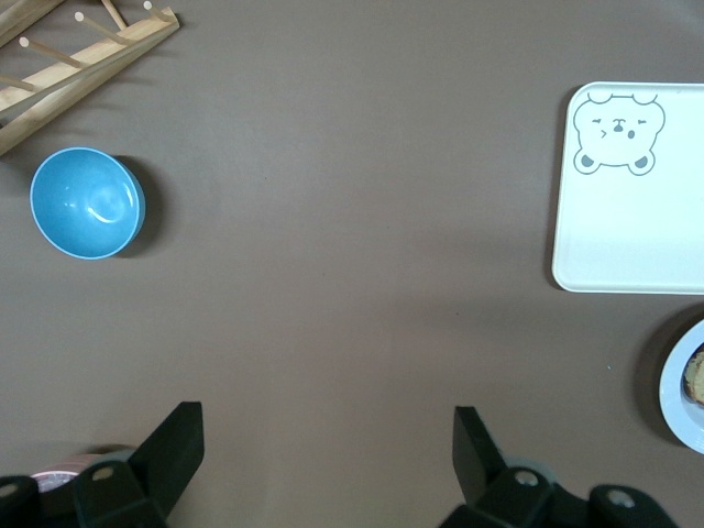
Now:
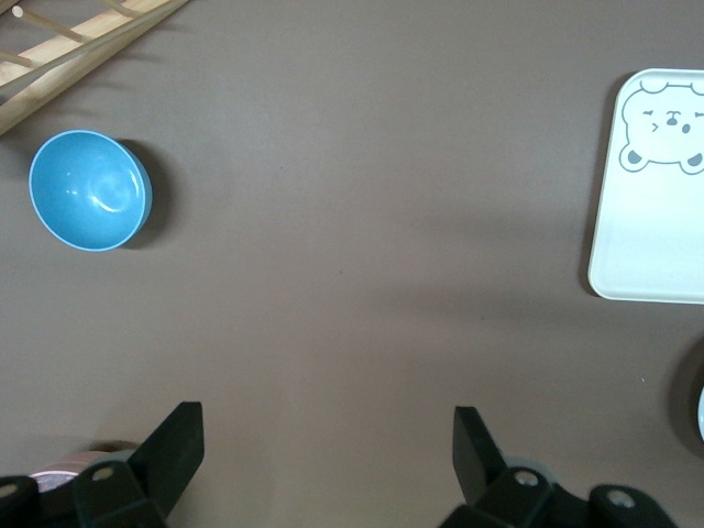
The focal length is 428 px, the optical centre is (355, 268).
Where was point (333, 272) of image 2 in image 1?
[316, 274]
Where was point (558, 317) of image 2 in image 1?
[527, 310]
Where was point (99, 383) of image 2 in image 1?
[95, 387]
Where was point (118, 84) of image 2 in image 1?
[113, 105]
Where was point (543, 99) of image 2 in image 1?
[503, 110]
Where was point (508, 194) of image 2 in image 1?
[475, 197]
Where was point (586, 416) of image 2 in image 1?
[559, 404]
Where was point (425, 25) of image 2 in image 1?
[392, 47]
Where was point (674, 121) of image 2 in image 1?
[620, 128]
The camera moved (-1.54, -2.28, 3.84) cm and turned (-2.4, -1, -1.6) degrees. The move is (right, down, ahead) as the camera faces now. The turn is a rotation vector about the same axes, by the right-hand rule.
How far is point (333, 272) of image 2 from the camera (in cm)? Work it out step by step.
Match in image 1: (316, 274)
Lens distortion: small
Without the rotation = (316, 274) rotated by (2.4, 1, 1.6) degrees = (324, 255)
Shift in y = 255 - 272 = -17 px
Pixels from centre = 255 - 268 = -13 px
Depth = (focal length × move down - pixels from centre × move ahead) / shift = (428 × (-2.28) - (-13) × 3.84) / (-17) = (-975.84 - (-49.92)) / (-17) = -925.92 / (-17) = 54.5 cm
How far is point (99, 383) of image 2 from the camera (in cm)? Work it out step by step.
Match in image 1: (95, 387)
Lens distortion: small
Without the rotation = (95, 387) rotated by (2.4, 1, 1.6) degrees = (105, 360)
Shift in y = 360 - 383 = -23 px
Pixels from centre = 360 - 268 = 92 px
Depth = (focal length × move down - pixels from centre × move ahead) / shift = (428 × (-2.28) - 92 × 3.84) / (-23) = (-975.84 - 353.28) / (-23) = -1329.12 / (-23) = 57.8 cm
